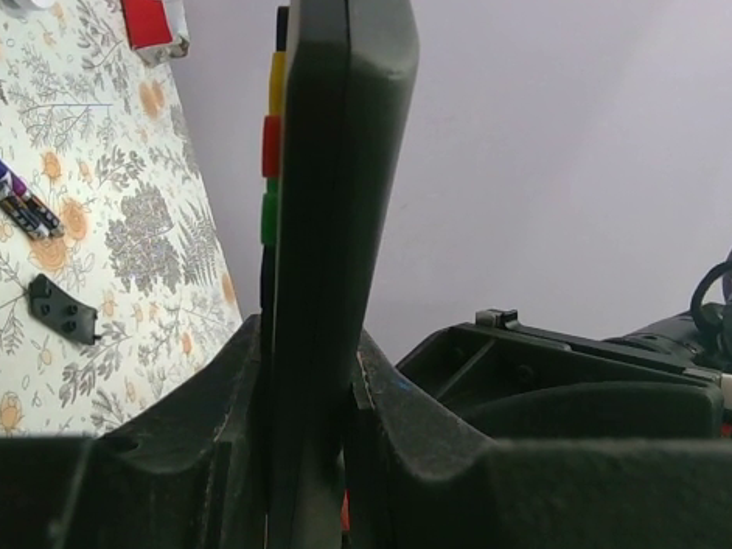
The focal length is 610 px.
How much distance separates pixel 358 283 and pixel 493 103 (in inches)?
28.49

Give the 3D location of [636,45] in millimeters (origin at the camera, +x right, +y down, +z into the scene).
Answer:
(317, -269, 733)

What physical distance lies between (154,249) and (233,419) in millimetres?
483

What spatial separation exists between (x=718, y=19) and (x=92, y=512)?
868 mm

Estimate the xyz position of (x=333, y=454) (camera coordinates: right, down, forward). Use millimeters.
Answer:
(-5, 28, 96)

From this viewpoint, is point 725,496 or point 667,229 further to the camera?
point 667,229

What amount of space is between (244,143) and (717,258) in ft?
1.972

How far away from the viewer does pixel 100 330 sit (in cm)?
40.6

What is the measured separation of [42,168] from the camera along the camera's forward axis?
376 mm

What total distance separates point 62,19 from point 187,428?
0.482m

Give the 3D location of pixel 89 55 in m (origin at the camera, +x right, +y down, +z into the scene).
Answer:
(-0.231, -0.184, 0.486)

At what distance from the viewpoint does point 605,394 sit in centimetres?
19.2

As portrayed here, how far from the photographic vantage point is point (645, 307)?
2.595 feet

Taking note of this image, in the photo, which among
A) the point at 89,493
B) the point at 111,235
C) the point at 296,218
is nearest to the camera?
the point at 89,493

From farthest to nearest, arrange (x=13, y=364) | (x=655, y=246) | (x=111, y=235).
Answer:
(x=655, y=246) → (x=111, y=235) → (x=13, y=364)

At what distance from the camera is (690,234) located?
2.539 ft

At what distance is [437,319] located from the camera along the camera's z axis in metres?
0.797

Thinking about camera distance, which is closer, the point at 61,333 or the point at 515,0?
the point at 61,333

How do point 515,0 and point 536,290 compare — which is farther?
point 536,290

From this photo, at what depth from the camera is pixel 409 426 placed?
0.083 meters

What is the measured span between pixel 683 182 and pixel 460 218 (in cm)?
26.7

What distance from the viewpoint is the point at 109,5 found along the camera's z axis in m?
0.550

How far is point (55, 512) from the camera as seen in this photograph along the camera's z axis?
0.030 meters
